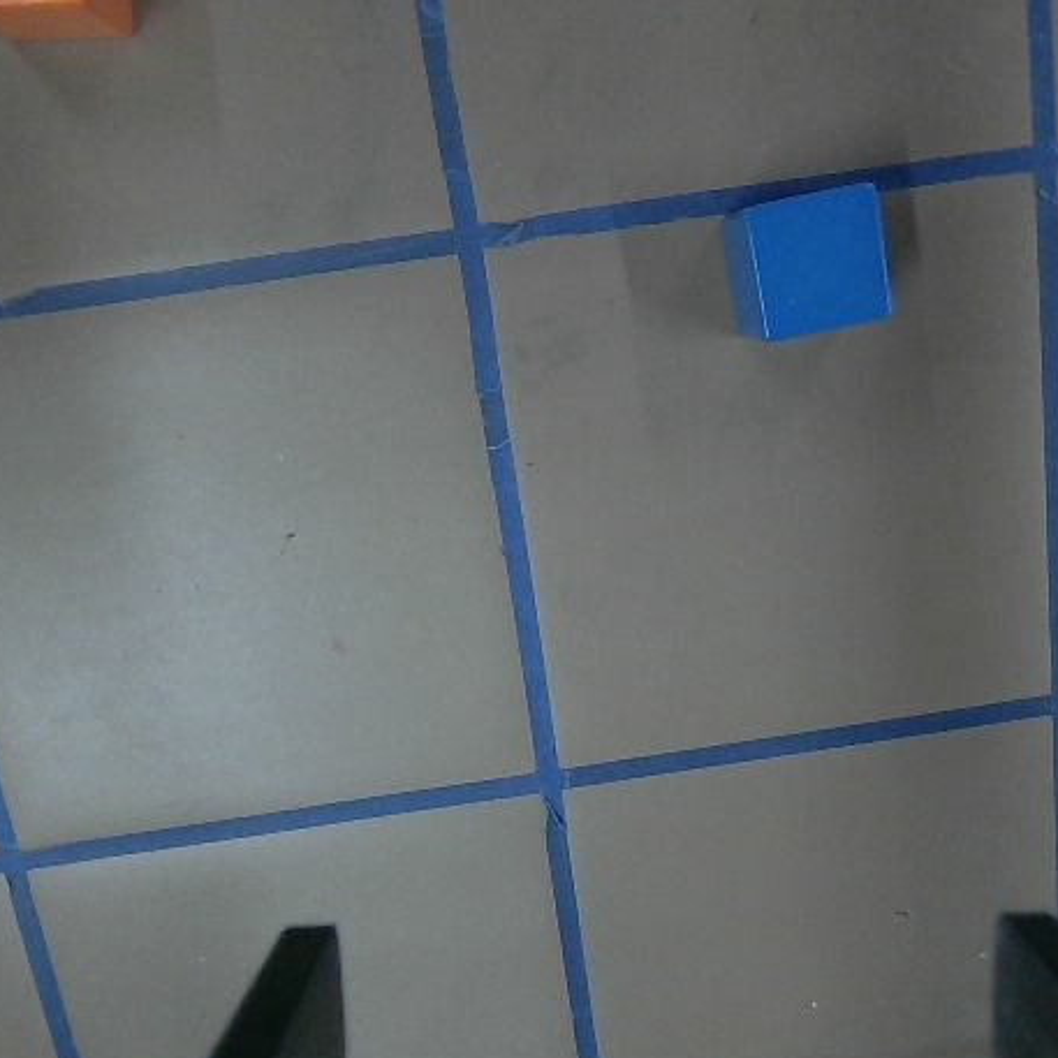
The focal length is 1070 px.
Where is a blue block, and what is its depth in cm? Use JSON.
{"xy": [804, 255], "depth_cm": 39.9}
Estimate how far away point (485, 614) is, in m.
0.472
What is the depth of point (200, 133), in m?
0.420
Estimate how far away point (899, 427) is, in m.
0.463
